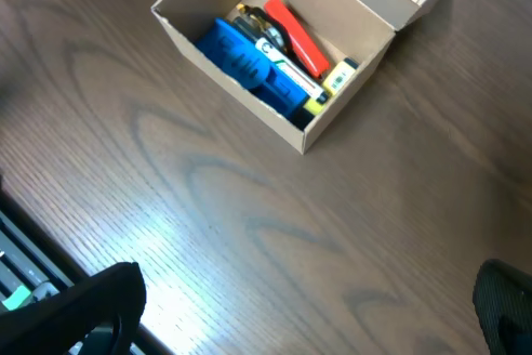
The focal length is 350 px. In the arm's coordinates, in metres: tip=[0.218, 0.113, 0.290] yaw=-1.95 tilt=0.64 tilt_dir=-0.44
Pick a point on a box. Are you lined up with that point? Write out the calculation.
Box: pixel (354, 2)
Going straight down, the gripper lands at: (295, 245)
Gap right in the picture ≈ 0.053 m
Gap up in the picture ≈ 0.232 m
Picture right, in the arm's axes = (cos(yaw), sin(yaw)) = (cos(-1.95), sin(-1.95)) = (-0.370, -0.929)
Picture up, in the arm's axes = (-sin(yaw), cos(yaw)) = (0.929, -0.370)
Move = gap right × picture right + gap up × picture up = 0.053 × (-0.370, -0.929) + 0.232 × (0.929, -0.370) = (0.196, -0.135) m
Goal = tip + move = (0.218, 0.113) + (0.196, -0.135) = (0.414, -0.022) m
Length of the move = √(0.196² + (-0.135)²) = 0.238 m
Lined up (within 0.02 m)? 0.238 ≥ 0.02, so no
